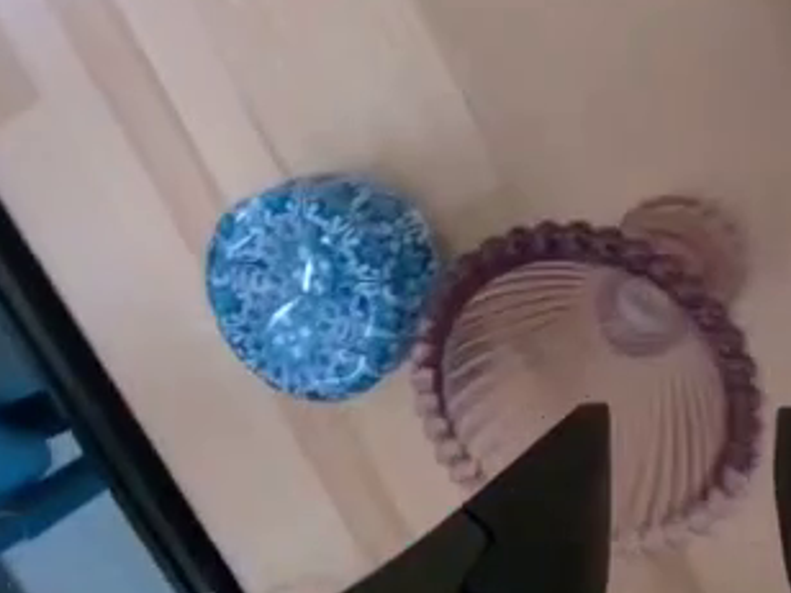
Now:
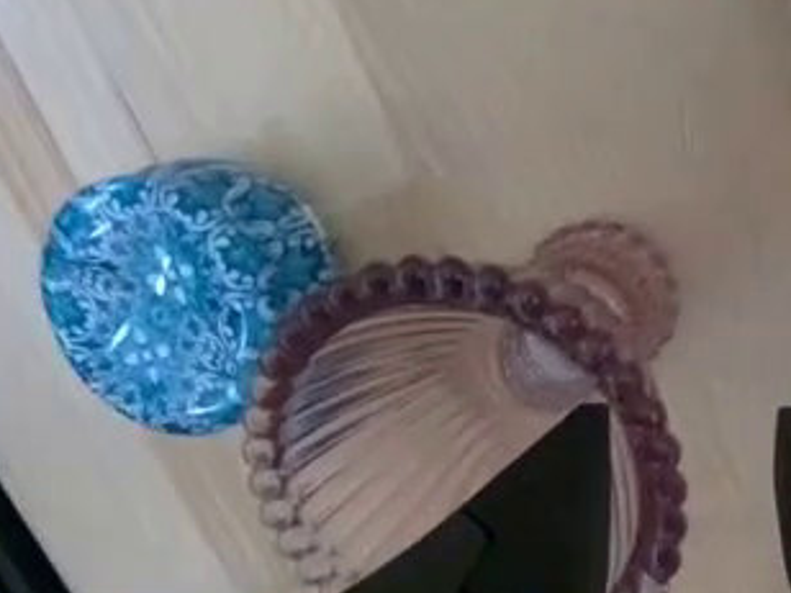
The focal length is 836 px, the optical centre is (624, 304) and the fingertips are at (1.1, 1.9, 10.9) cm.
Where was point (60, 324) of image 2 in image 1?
[221, 312]
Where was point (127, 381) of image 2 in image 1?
[275, 358]
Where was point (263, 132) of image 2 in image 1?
[375, 149]
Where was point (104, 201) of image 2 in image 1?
[257, 211]
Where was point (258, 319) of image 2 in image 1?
[383, 303]
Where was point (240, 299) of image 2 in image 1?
[368, 287]
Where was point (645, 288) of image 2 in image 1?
[720, 251]
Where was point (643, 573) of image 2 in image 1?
[729, 469]
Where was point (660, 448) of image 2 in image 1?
[739, 368]
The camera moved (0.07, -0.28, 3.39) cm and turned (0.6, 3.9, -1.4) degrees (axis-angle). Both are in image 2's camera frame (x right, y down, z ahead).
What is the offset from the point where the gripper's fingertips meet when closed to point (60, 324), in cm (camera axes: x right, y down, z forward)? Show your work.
Match in image 1: (221, 312)
Lens distortion: small
Corrected for the turn = (221, 312) rotated by (-0.6, -3.9, 1.4) degrees = (148, 310)
Shift in x = 148 - 60 = 88 px
Pixels from centre = 148 - 624 = -476 px
Depth = (focal length * move right - pixels from centre * move ahead) / shift = (836 * 0.07 - (-476) * 3.39) / 88 = (58.52 - (-1613.64)) / 88 = 1672.16 / 88 = 19.0 cm
Right of the camera ≈ -13.0 cm
Down from the camera ≈ 0.5 cm
Offset = (right, down, depth) - fingertips = (-13.0, 0.5, 19.0) - (1.1, 1.9, 10.9) = (-14.1, -1.4, 8.1) cm
Between the fingers? no
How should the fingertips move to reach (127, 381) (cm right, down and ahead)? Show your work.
Match in image 1: (275, 358)
Lens distortion: small
Corrected for the turn = (275, 358) rotated by (-0.6, -3.9, 1.4) degrees = (204, 359)
Shift in x = 204 - 127 = 77 px
Pixels from centre = 204 - 624 = -420 px
Depth = (focal length * move right - pixels from centre * move ahead) / shift = (836 * 0.07 - (-420) * 3.39) / 77 = (58.52 - (-1423.8)) / 77 = 1482.32 / 77 = 19.3 cm
Right of the camera = (x - centre x) * depth / focal length = (127 - 624) * 19.3 / 836 = -11.5 cm
Down from the camera = (y - centre y) * depth / focal length = (381 - 304) * 19.3 / 836 = 1.8 cm
Offset = (right, down, depth) - fingertips = (-11.5, 1.8, 19.3) - (1.1, 1.9, 10.9) = (-12.6, -0.1, 8.4) cm
Between the fingers? no
